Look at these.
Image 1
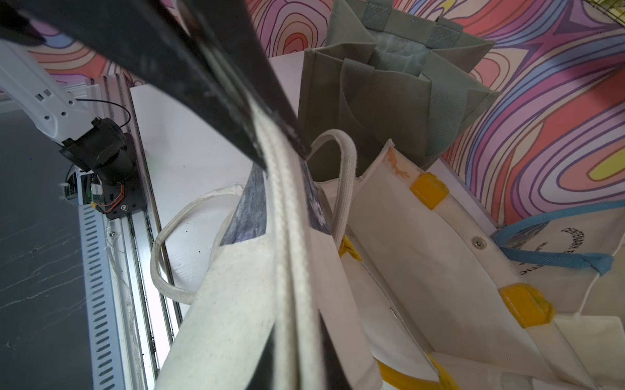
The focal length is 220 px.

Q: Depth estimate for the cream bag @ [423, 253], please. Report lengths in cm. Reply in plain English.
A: From where the picture was taken, the cream bag @ [423, 253] is about 35.7 centimeters away.
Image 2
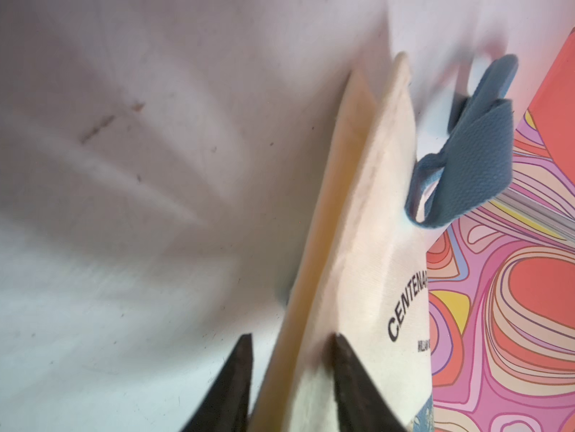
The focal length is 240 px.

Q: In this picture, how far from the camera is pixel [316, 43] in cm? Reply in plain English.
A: Seen from the camera, pixel [316, 43] lies at a depth of 8.1 centimeters.
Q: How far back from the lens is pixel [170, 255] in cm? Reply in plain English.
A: The depth of pixel [170, 255] is 10.0 centimeters.
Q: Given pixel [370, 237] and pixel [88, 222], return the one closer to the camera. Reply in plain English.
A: The nearer to the camera, of pixel [370, 237] and pixel [88, 222], is pixel [88, 222].
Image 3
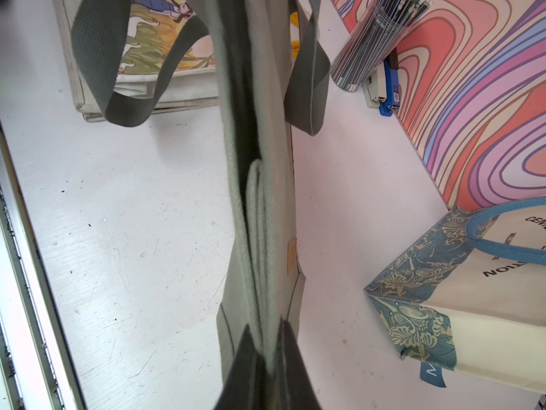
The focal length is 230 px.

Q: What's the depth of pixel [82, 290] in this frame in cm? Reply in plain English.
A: The image puts pixel [82, 290] at a depth of 28.0 centimeters.
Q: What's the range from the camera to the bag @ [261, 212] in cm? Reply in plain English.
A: The camera sees the bag @ [261, 212] at a depth of 7.8 centimeters.
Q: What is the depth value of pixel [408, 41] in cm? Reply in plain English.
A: The image puts pixel [408, 41] at a depth of 53.1 centimeters.
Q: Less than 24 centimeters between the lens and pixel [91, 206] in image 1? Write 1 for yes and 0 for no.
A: 0
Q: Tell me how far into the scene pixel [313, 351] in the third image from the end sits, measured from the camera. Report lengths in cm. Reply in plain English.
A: Pixel [313, 351] in the third image from the end sits 6.0 centimeters from the camera.
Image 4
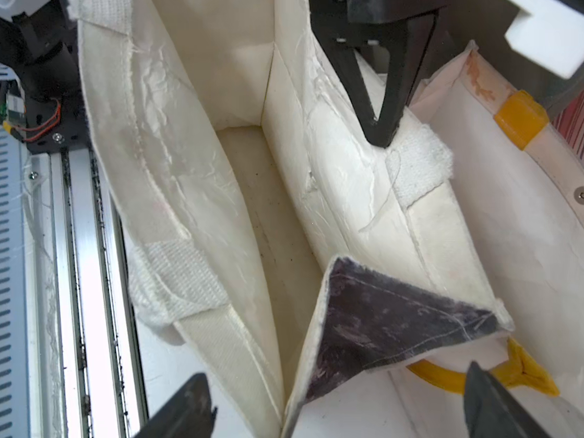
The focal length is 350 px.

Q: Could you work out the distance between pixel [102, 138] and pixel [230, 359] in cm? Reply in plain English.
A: Straight-line distance, pixel [102, 138] to pixel [230, 359]: 12.5 centimeters.
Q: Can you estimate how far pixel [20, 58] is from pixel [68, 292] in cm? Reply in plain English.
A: The estimated distance from pixel [20, 58] to pixel [68, 292] is 25.1 centimeters.
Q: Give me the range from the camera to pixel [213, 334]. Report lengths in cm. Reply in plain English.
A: From the viewpoint of this photo, pixel [213, 334] is 17.3 centimeters away.
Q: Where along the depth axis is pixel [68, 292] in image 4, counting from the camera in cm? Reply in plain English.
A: The distance from the camera to pixel [68, 292] in image 4 is 42.6 centimeters.
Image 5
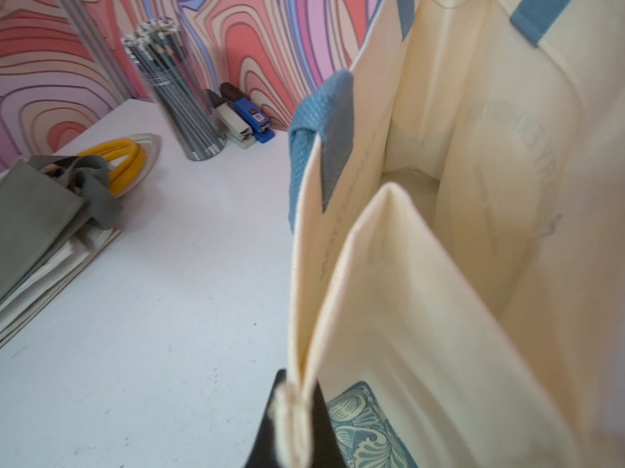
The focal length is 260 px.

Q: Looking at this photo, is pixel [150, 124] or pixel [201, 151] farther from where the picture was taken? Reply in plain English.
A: For pixel [150, 124] versus pixel [201, 151], the deeper object is pixel [150, 124].
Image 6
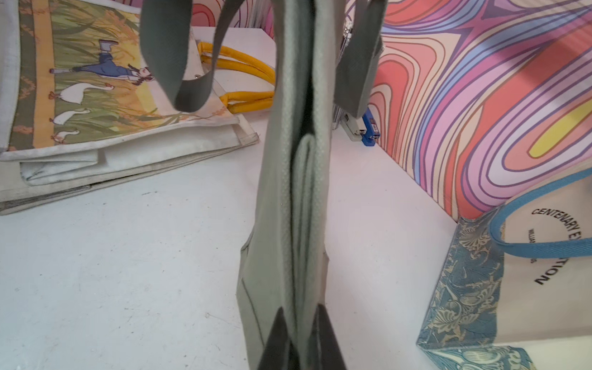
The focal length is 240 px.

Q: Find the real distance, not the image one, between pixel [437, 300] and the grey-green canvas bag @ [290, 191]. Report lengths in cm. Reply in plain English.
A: The distance from pixel [437, 300] to the grey-green canvas bag @ [290, 191] is 41.2 centimeters.
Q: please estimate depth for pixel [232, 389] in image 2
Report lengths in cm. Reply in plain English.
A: Along the camera's viewing axis, pixel [232, 389] in image 2 is 7.1 centimeters out.
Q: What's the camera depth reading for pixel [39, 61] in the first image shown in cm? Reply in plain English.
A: Pixel [39, 61] in the first image shown sits 48.2 centimeters from the camera.
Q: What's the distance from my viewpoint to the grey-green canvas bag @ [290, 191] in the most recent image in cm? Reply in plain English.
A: The range from the camera to the grey-green canvas bag @ [290, 191] in the most recent image is 7.8 centimeters.
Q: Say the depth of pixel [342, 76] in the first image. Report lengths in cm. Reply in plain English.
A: Along the camera's viewing axis, pixel [342, 76] in the first image is 28.3 centimeters out.
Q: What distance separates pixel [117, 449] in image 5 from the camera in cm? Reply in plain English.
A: The estimated depth of pixel [117, 449] in image 5 from the camera is 24.7 centimeters.
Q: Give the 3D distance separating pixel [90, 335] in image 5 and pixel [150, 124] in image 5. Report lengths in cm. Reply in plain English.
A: Measured in 3D, the distance from pixel [90, 335] in image 5 to pixel [150, 124] in image 5 is 46.4 centimeters.
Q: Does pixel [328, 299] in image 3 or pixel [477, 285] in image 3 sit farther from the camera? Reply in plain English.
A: Comparing pixel [477, 285] in image 3 and pixel [328, 299] in image 3, the more distant object is pixel [328, 299] in image 3.
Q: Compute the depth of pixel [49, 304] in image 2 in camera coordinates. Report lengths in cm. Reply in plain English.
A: The distance between the lens and pixel [49, 304] in image 2 is 7.8 centimeters.
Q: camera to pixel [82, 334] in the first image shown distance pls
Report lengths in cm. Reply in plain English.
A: The range from the camera to pixel [82, 334] in the first image shown is 34.1 centimeters.
